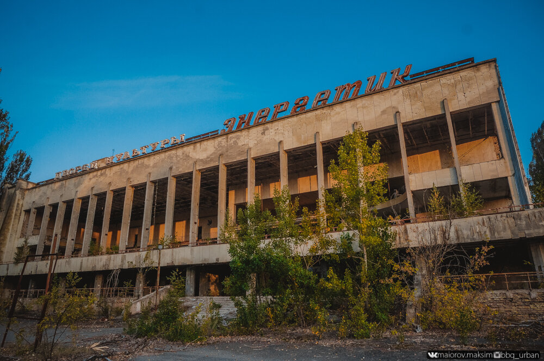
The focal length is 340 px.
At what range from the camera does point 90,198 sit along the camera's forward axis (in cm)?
4022

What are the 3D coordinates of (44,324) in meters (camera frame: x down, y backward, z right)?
(4.15, -9.76, -6.57)

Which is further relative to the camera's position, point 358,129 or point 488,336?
point 358,129

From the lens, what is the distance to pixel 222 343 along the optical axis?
42.2 ft

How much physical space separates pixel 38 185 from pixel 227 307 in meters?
39.6

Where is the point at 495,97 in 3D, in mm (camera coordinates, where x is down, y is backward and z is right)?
(-5606, -22844, 15090)

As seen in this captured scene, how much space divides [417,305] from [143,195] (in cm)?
3561

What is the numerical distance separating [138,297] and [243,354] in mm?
19762

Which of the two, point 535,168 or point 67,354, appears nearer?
point 67,354

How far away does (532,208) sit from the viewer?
19.6 meters

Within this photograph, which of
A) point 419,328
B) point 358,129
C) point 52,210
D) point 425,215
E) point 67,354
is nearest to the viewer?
point 67,354

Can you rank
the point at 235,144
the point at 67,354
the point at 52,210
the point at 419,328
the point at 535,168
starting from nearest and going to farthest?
the point at 67,354 < the point at 419,328 < the point at 235,144 < the point at 535,168 < the point at 52,210

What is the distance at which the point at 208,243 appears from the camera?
29.4 metres

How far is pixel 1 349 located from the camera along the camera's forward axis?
10711mm

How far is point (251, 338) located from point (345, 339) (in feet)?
12.2

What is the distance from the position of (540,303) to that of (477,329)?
13.9 feet

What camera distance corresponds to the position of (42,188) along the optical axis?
45938mm

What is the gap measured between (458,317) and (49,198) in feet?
160

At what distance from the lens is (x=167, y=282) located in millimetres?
36031

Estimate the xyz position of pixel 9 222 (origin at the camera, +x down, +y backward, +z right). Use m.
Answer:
(5.69, -45.62, -35.43)

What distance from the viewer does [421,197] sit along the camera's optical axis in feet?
89.8

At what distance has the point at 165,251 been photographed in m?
30.7

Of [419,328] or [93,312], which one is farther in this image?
[93,312]
